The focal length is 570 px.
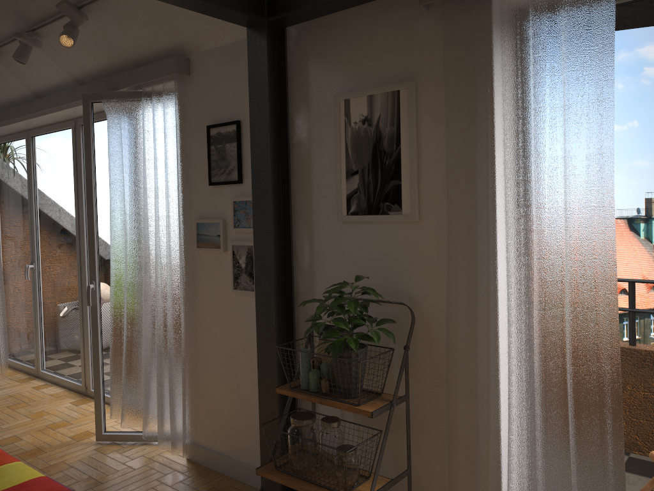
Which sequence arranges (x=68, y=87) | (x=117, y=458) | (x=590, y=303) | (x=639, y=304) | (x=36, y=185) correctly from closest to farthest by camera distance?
(x=590, y=303)
(x=639, y=304)
(x=117, y=458)
(x=68, y=87)
(x=36, y=185)

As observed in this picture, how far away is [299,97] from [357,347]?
49.6 inches

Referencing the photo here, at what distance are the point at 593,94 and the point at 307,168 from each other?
130cm

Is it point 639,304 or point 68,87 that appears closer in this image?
point 639,304

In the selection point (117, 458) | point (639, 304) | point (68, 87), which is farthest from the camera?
point (68, 87)

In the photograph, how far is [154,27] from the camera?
10.4ft

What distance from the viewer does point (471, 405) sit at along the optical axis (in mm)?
2201

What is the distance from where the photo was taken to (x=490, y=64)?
82.5 inches

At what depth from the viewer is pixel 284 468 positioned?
2268 millimetres

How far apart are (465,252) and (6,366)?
467 centimetres

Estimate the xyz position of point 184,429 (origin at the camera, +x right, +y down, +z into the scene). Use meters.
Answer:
(-0.82, 1.21, 3.28)

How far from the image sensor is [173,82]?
3.31 m

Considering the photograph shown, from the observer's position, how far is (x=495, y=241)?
211 centimetres

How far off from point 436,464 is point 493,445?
321mm

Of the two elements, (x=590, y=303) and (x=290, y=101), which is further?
(x=290, y=101)

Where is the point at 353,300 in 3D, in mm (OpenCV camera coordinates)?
(102, 306, 2183)

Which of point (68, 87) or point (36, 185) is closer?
point (68, 87)

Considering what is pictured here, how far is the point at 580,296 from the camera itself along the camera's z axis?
189 cm

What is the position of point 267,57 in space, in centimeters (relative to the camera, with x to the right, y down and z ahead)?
(-28, -76, 262)

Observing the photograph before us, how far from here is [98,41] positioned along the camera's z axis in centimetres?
349

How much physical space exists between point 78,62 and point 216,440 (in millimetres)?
2582

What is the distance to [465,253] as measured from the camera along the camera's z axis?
2186mm

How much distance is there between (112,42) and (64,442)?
8.43 ft
